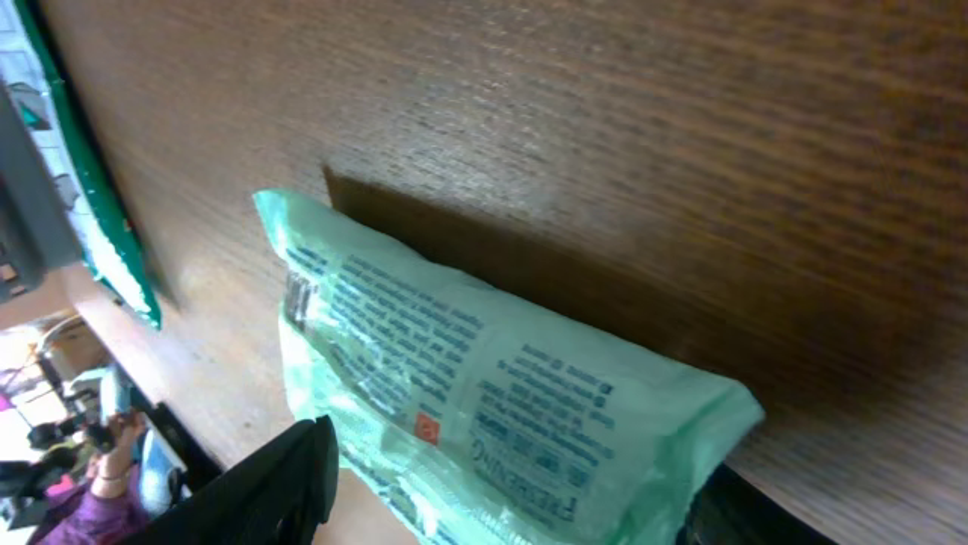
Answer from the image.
gripper tip distance to the green packet at (533, 433) (inches) = 0.8
